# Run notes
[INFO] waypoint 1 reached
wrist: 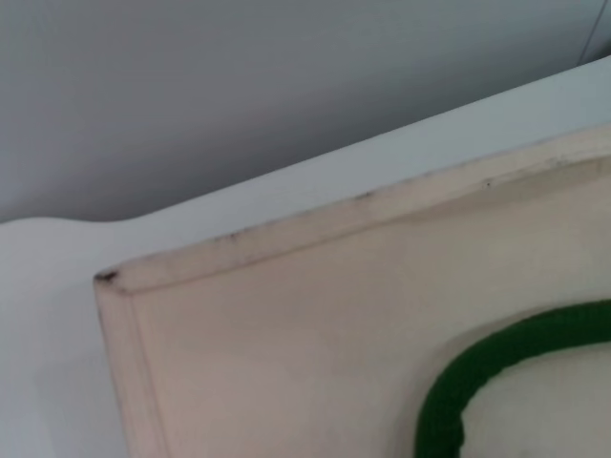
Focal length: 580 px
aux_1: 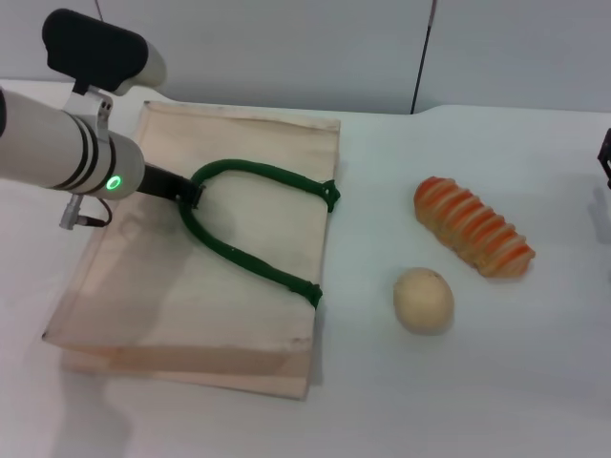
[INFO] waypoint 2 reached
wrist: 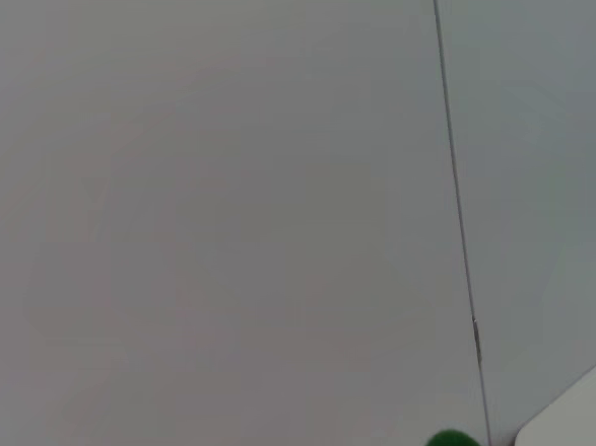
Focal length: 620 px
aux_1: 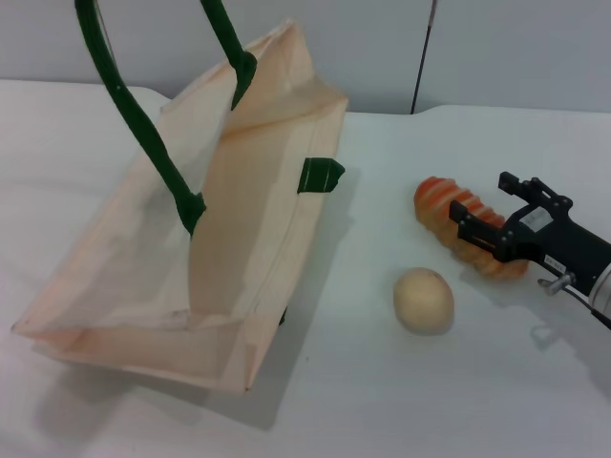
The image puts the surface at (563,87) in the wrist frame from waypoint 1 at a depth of 13.1 inches.
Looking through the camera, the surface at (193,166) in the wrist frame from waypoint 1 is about 12.5 inches away.
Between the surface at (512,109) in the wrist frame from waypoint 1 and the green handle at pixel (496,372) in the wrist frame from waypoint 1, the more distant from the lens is the surface at (512,109) in the wrist frame from waypoint 1.
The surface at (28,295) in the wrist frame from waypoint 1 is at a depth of 11.0 inches.
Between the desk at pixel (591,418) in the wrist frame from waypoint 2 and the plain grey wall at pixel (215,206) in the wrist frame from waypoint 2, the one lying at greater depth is the desk.
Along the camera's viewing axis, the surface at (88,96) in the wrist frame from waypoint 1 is 10.2 inches out.
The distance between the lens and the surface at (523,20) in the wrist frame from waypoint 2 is 19.8 inches.
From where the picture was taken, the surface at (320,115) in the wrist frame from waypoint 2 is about 16.3 inches away.
